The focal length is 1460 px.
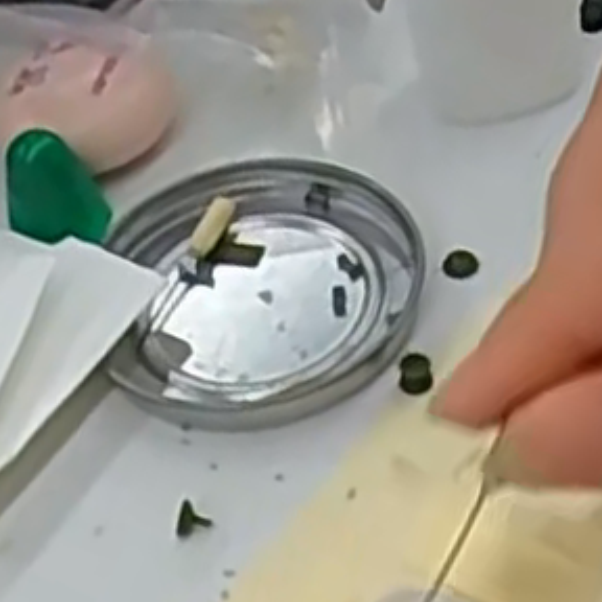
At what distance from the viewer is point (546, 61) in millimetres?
376

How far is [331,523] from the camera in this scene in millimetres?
302

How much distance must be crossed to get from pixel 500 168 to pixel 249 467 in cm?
10.8

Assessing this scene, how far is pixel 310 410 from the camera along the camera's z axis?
1.053ft

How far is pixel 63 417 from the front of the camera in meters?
0.319

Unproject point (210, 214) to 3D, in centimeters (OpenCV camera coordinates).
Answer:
(-2.3, -2.2, 36.5)

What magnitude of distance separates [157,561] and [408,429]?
0.059 m

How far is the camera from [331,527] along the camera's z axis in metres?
0.301

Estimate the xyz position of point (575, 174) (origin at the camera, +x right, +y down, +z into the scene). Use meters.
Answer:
(0.037, -0.017, 0.193)

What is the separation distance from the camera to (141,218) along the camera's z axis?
1.199 ft

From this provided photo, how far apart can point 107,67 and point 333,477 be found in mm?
142

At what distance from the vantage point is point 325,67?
37.8 centimetres

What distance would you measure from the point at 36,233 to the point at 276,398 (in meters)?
0.082

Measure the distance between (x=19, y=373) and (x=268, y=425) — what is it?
5.4cm

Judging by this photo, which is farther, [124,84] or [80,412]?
[124,84]

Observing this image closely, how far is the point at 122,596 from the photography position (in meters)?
0.297

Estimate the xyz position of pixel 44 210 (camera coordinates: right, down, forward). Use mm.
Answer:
(-63, -23, 363)

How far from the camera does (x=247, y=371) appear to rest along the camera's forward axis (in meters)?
0.331

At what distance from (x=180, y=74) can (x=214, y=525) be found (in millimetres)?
137

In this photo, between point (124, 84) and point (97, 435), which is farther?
point (124, 84)
